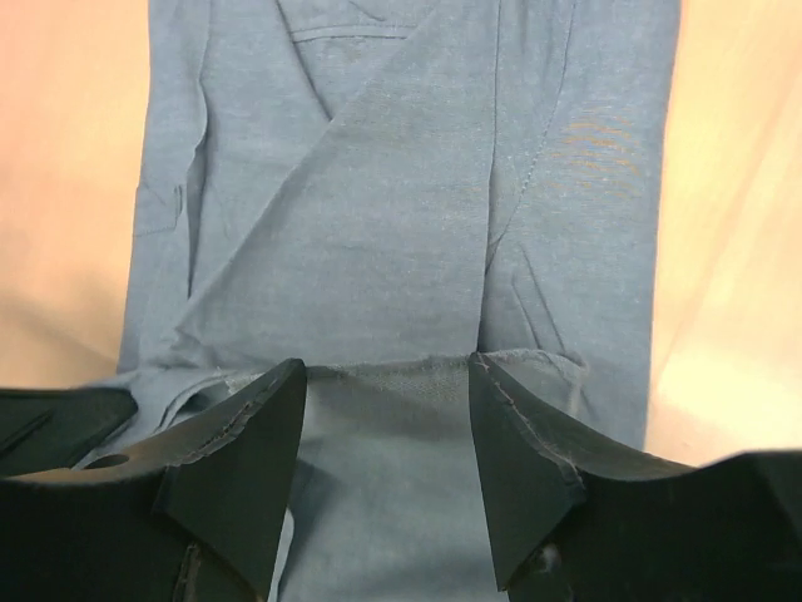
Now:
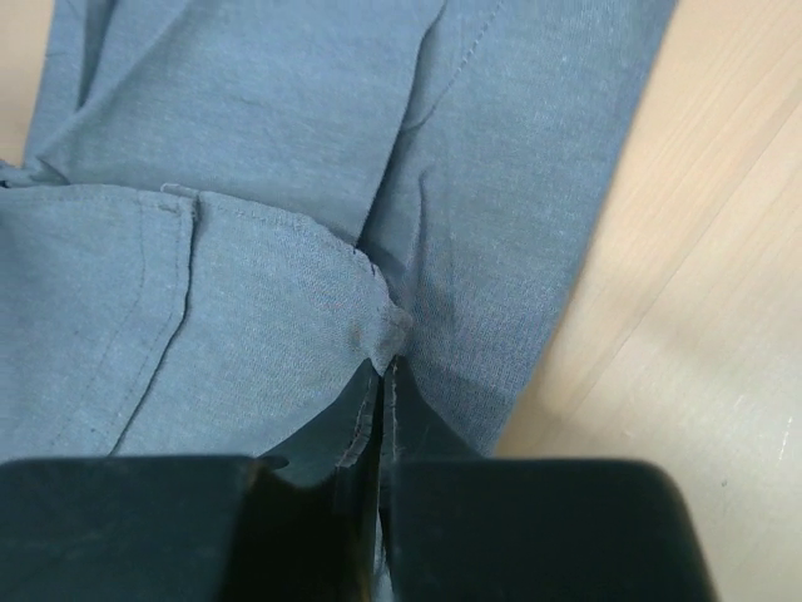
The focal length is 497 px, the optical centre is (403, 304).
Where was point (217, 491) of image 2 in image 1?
on the gripper
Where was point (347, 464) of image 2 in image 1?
on the gripper
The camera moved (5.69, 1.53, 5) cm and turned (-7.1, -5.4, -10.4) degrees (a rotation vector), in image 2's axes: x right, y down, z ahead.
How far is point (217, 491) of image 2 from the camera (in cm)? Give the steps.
Match in image 1: it moves with the camera, so can't triangulate
Depth by eye ≈ 3.3 cm
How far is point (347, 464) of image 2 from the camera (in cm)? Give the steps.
Match in image 1: it moves with the camera, so can't triangulate
Depth by eye ≈ 7.2 cm
